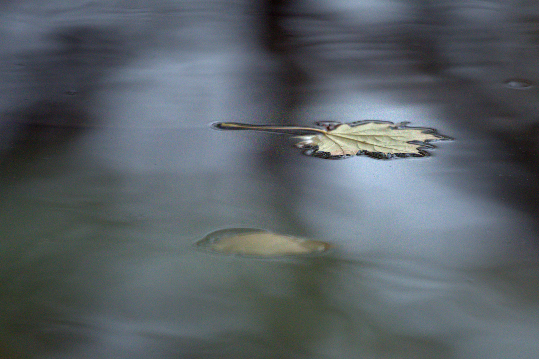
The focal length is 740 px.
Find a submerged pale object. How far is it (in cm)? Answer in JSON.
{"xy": [258, 243], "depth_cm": 31.5}
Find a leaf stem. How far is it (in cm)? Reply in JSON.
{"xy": [263, 128], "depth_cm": 40.9}
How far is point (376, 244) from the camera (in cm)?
31.4
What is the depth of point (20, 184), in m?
0.353
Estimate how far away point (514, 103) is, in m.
0.431
